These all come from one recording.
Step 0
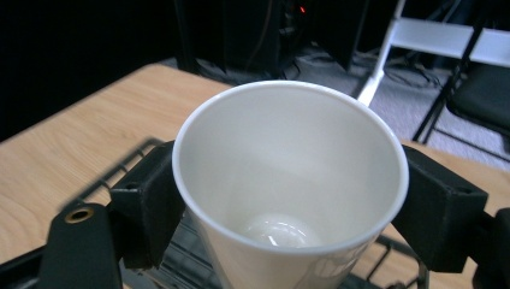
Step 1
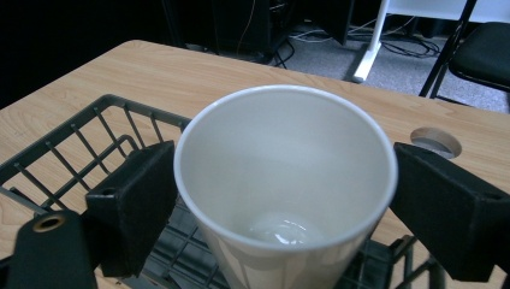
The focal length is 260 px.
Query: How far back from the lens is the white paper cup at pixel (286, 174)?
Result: 0.12 metres
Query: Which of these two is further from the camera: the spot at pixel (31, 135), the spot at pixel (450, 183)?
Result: the spot at pixel (31, 135)
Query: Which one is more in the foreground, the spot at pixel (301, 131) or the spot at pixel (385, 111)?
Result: the spot at pixel (301, 131)
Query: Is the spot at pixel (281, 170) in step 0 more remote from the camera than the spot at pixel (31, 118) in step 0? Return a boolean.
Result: false
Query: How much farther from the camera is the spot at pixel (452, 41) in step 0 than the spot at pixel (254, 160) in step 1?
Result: 1.35 metres
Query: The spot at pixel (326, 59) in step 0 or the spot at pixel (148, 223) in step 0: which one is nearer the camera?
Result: the spot at pixel (148, 223) in step 0
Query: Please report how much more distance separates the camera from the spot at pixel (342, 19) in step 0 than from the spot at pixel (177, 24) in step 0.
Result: 0.31 metres
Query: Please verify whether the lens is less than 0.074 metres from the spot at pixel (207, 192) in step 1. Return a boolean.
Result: false
